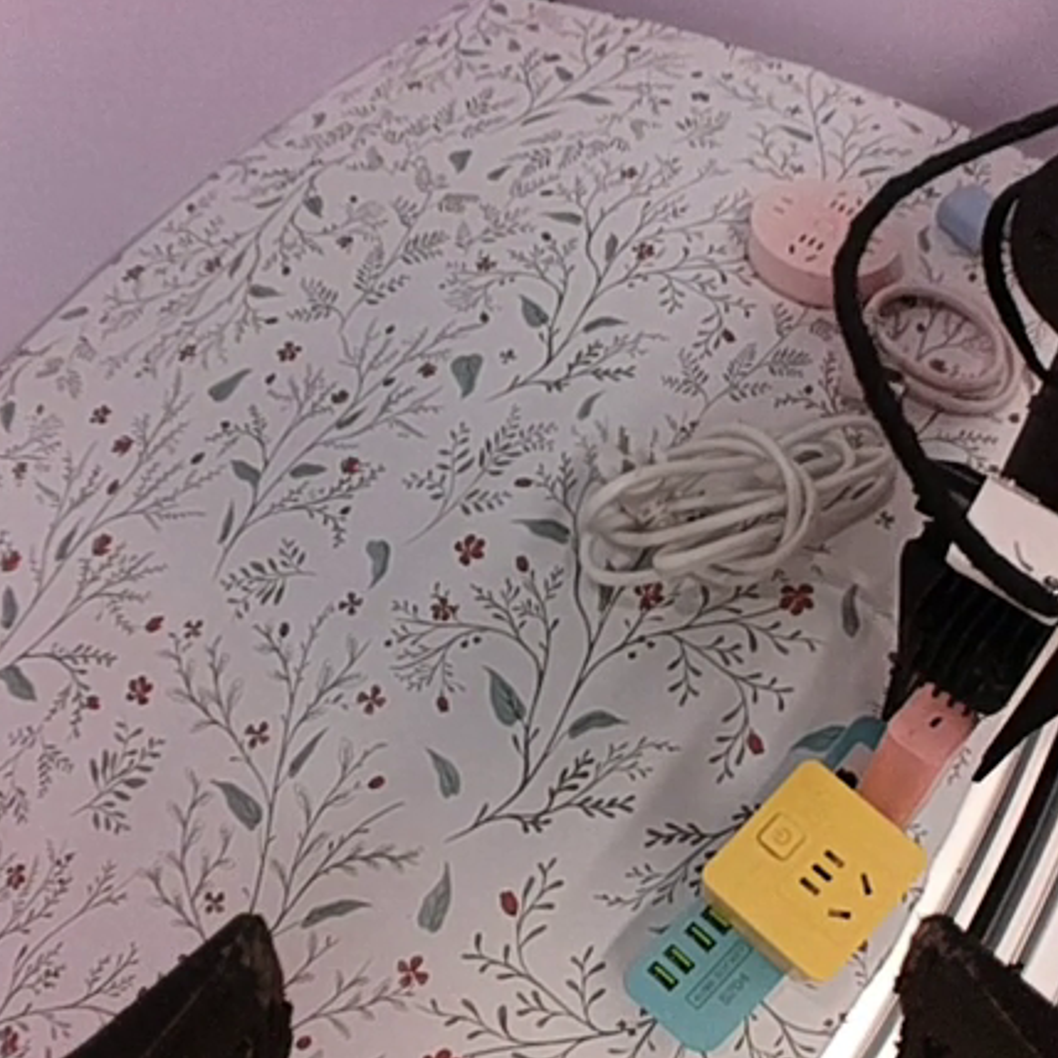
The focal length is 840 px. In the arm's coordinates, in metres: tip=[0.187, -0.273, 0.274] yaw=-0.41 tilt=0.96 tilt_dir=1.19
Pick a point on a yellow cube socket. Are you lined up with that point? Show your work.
Yellow cube socket: at (812, 873)
Spot straight below the gripper: (616, 978)
Gap right in the image ≈ 0.067 m
Gap up in the image ≈ 0.034 m
Image right, in the arm's axes = (cos(yaw), sin(yaw)) = (cos(-0.41), sin(-0.41)) = (0.917, -0.399)
Image up, in the arm's axes = (-sin(yaw), cos(yaw)) = (0.399, 0.917)
Move = gap right · image right + gap up · image up = 0.067 · (0.917, -0.399) + 0.034 · (0.399, 0.917) = (0.075, 0.004) m
Target = tip + move = (0.187, -0.273) + (0.075, 0.004) = (0.262, -0.269) m
Distance to move = √(0.075² + 0.004²) = 0.075 m
Lined up (within 0.02 m)? 0.075 ≥ 0.02, so no
